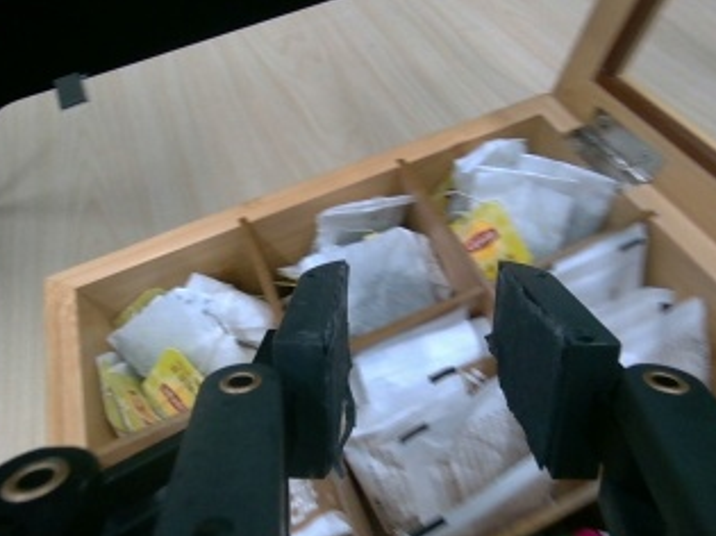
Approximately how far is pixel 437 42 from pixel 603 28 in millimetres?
214

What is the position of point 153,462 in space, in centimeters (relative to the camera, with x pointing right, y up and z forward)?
(-2.6, -2.5, 6.5)

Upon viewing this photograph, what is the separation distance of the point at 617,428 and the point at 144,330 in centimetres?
16.0

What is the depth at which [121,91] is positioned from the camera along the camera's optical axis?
40.0 centimetres

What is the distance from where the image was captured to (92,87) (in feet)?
1.34

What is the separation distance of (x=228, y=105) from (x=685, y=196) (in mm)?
307

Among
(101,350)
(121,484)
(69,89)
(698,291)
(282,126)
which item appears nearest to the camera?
(121,484)

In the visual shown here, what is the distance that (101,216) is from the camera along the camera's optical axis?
0.32 m

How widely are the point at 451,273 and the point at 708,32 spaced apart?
0.33 meters

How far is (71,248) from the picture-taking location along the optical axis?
1.005 ft

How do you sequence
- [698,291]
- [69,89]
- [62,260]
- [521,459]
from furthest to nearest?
[69,89] > [62,260] > [698,291] > [521,459]

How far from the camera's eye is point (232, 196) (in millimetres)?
316

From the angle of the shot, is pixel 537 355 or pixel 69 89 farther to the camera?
pixel 69 89

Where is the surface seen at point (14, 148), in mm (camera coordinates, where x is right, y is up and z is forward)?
(-253, 88, 373)

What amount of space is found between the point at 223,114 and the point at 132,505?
342mm

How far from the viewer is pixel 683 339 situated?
0.16 meters

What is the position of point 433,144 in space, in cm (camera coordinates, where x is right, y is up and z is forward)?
(3.3, 5.3, 21.2)

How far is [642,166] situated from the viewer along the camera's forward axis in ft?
0.62

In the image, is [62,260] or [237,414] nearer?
[237,414]

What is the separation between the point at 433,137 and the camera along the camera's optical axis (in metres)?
0.21

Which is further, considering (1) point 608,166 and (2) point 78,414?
(1) point 608,166

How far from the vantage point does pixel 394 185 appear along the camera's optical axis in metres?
0.21

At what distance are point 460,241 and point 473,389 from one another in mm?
54
